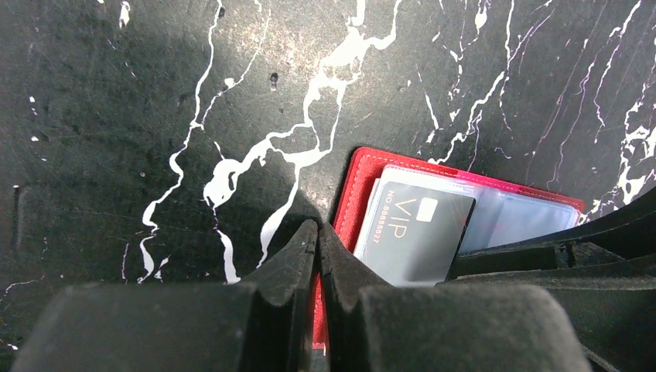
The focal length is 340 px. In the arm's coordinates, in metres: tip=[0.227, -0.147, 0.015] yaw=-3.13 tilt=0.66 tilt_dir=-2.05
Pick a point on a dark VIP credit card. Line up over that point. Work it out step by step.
Dark VIP credit card: pixel (420, 218)
Going straight down, the gripper lands at: (315, 227)
Gap right in the image ≈ 0.050 m
Gap up in the image ≈ 0.001 m
Image right, in the arm's axes = (cos(yaw), sin(yaw)) = (cos(-3.13), sin(-3.13)) = (-1.000, -0.012)
Image up, in the arm's axes = (-sin(yaw), cos(yaw)) = (0.012, -1.000)
Move = gap right × image right + gap up × image up = 0.050 × (-1.000, -0.012) + 0.001 × (0.012, -1.000) = (-0.050, -0.002) m
Target = tip + move = (0.227, -0.147) + (-0.050, -0.002) = (0.177, -0.149) m
Length of the move = √((-0.050)² + (-0.002)²) = 0.050 m
Lined up before the move (within 0.02 m)? 0.050 ≥ 0.02, so no
